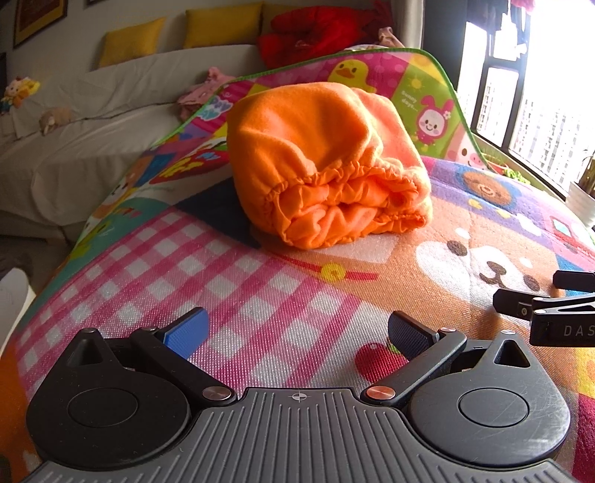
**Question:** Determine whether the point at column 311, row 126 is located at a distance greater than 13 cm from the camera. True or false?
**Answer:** true

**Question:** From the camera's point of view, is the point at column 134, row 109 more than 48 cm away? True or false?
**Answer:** true

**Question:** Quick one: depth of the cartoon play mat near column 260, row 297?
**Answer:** ~16.7 cm

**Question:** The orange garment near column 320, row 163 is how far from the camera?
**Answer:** ~20.1 cm

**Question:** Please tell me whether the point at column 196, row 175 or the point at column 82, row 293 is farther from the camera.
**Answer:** the point at column 196, row 175

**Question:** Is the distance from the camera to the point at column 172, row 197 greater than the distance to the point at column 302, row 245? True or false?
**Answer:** true

